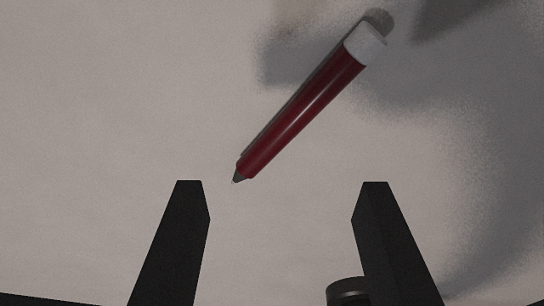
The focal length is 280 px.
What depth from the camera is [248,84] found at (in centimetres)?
17.1

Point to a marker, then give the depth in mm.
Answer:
[312,99], 157 mm

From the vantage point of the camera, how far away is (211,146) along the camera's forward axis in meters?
0.207

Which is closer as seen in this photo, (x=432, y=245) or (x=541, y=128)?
(x=541, y=128)

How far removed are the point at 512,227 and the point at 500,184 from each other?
0.246 ft

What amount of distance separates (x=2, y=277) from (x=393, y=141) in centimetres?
52.2

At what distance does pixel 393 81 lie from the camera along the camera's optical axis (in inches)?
6.56

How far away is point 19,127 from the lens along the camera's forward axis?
0.200m

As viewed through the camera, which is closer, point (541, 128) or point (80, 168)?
point (541, 128)

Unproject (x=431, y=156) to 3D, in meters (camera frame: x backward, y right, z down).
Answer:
(-0.207, 0.118, 0.003)

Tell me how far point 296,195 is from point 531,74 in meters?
0.173

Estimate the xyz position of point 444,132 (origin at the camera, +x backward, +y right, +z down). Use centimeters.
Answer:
(-19.1, 11.8, -1.4)

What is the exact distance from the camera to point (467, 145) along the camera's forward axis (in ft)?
0.653

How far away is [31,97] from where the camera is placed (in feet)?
0.596

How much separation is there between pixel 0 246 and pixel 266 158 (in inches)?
13.80

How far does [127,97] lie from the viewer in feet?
0.589

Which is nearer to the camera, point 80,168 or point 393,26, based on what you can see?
point 393,26

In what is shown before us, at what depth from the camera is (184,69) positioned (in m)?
0.165
